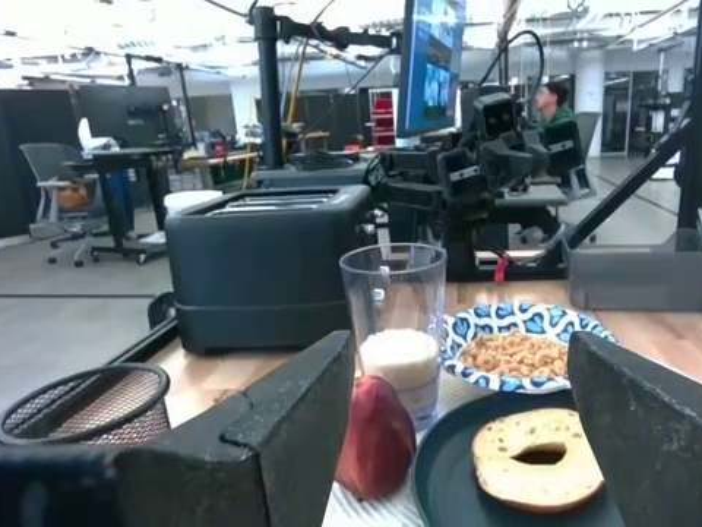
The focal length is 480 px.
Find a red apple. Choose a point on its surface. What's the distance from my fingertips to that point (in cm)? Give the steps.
Where the fingertips would meet: pixel (463, 351), depth ≈ 11.0 cm
Red apple: pixel (378, 451), depth ≈ 31.8 cm
Ahead = object depth - fingertip depth = 31.8 - 11.0 = 20.8 cm
Right of the fingertips ≈ -3.8 cm
Down from the fingertips ≈ 10.4 cm
Total distance = √(ahead² + right² + down²) = √(20.8² + (-3.8)² + 10.4²) = 23.6 cm
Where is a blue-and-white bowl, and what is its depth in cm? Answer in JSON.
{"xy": [540, 319], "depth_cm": 53.9}
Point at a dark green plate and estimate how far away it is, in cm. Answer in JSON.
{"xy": [452, 502], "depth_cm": 30.4}
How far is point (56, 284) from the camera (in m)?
3.68
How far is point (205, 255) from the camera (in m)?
0.52
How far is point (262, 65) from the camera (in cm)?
113.5
